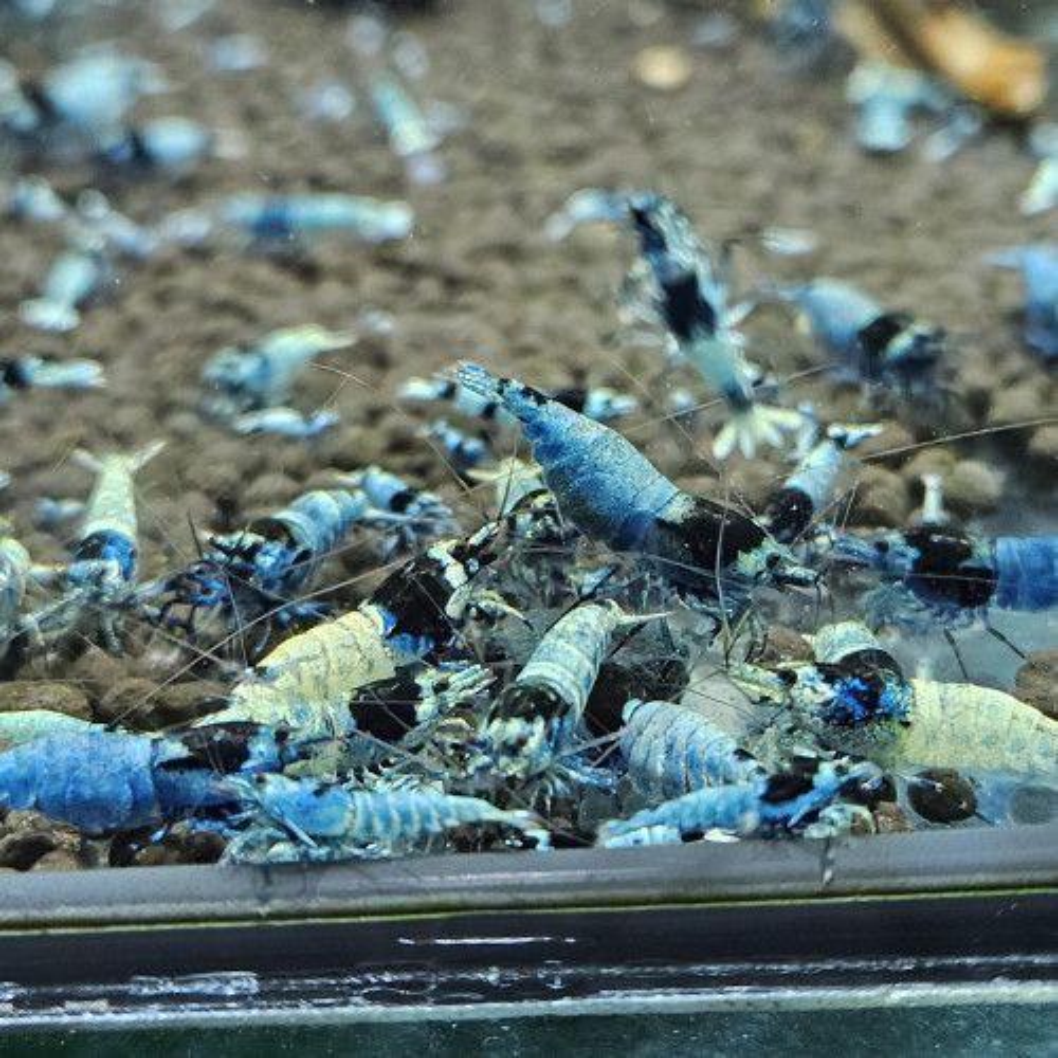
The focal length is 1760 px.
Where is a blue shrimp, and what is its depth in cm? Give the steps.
Position in the image: (640, 500)
Edges: (458, 377), (813, 585)
Apparent span = sqrt((813 - 458)^2 + (585 - 377)^2) = 411 px
Real span: about 2.4 cm
Distance = focal length * real span / apparent span = 1760 * 2.4 / 411 = 10.3 cm
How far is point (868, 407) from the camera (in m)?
0.129
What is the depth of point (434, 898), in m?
0.083
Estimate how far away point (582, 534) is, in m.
0.104
